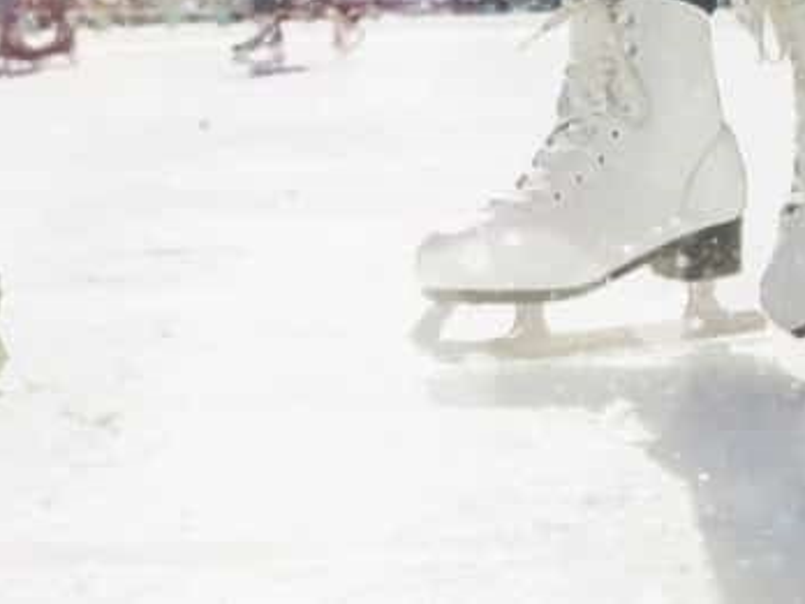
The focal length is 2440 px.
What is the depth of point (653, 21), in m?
1.769
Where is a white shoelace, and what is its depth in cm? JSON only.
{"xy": [794, 33], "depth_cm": 168.8}
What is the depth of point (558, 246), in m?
1.760
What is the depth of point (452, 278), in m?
1.758
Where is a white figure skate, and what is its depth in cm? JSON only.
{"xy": [609, 188], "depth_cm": 176.4}
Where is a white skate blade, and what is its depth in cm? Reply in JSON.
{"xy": [593, 343], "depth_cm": 176.3}
